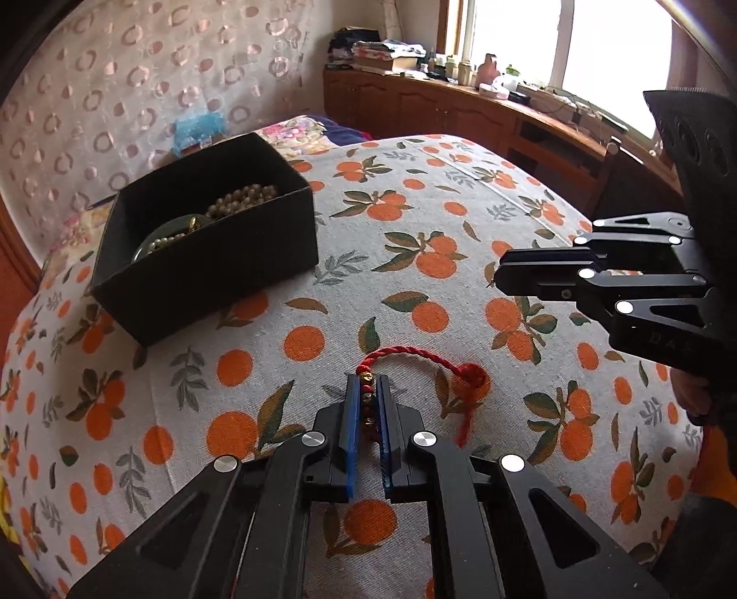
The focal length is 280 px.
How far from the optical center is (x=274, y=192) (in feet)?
0.574

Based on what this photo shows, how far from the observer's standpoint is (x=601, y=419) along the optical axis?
0.396 ft

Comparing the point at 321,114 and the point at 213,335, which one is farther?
the point at 321,114

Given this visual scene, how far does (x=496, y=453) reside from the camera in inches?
4.48

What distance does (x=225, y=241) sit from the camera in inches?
4.77

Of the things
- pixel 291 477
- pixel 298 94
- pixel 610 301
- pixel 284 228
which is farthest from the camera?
pixel 298 94

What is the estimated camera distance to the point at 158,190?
16.4 centimetres

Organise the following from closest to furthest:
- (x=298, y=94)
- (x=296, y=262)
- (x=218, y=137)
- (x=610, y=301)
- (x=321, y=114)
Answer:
1. (x=610, y=301)
2. (x=296, y=262)
3. (x=218, y=137)
4. (x=298, y=94)
5. (x=321, y=114)

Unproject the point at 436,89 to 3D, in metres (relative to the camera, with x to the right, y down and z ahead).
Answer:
(0.336, -1.109, 1.047)

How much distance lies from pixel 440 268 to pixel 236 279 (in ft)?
0.411

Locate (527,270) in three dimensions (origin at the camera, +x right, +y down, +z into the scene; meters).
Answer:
(0.077, -0.021, 0.122)

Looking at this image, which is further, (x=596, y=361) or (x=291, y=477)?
(x=596, y=361)

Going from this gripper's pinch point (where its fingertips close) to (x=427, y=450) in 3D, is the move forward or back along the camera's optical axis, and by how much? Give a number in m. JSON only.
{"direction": "back", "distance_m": 0.058}

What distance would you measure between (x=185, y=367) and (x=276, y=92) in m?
2.089

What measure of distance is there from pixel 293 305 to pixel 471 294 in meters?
0.107

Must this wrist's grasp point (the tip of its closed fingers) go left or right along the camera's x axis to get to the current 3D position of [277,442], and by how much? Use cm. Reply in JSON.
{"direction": "left", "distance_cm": 4.1}

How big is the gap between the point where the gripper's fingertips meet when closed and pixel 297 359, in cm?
3.8

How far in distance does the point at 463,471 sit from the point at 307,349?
0.099m

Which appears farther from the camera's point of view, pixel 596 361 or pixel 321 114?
pixel 321 114

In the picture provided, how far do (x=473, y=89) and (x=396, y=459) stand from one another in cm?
162.6

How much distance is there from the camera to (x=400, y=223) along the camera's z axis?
0.204 meters

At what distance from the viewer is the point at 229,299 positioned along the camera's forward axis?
0.150m

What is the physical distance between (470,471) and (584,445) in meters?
0.108

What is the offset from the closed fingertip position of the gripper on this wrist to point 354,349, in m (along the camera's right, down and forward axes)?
(-0.007, -0.017, 0.012)

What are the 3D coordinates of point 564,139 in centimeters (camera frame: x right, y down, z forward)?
(76.2, -68.1, 74.9)

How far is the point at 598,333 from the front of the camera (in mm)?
156

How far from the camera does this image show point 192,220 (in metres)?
0.150
